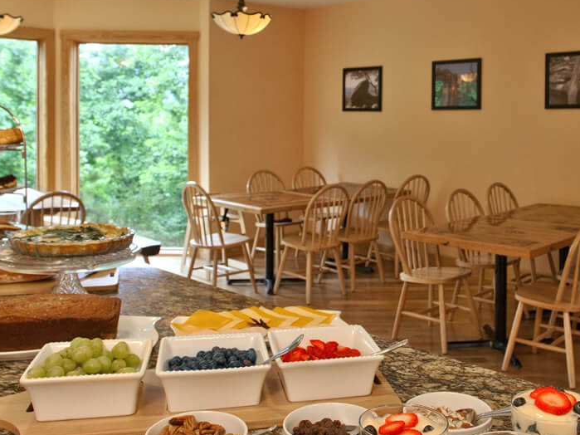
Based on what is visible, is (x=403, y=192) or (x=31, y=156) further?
(x=31, y=156)

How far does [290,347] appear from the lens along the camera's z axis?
117cm

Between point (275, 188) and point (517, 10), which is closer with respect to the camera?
point (517, 10)

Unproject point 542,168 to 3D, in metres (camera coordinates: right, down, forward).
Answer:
(2.03, -0.40, 5.48)

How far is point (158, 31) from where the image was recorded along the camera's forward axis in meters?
6.97

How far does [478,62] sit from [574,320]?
2.52 meters

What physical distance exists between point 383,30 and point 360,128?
99 cm

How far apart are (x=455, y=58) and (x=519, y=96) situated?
2.46 feet

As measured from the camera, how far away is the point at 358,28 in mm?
6942

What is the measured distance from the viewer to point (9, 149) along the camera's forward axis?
2322 mm

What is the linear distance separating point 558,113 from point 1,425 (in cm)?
504

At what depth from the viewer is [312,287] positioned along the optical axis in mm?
5733

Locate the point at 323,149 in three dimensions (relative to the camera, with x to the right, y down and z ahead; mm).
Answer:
(364, -728, 7467)

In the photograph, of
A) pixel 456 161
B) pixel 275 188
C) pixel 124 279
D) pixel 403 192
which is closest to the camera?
pixel 124 279

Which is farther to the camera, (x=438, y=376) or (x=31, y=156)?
(x=31, y=156)

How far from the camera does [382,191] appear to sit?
18.8 ft

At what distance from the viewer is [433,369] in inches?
53.7

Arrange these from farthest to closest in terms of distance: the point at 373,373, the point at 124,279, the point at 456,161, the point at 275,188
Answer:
the point at 275,188, the point at 456,161, the point at 124,279, the point at 373,373

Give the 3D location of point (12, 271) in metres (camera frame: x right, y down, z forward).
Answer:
(-0.62, 0.12, 1.65)

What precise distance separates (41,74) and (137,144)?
1.12 metres

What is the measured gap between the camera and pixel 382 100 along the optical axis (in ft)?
22.3

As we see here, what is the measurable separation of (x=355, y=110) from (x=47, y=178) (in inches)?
122

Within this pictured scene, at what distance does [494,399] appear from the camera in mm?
1189
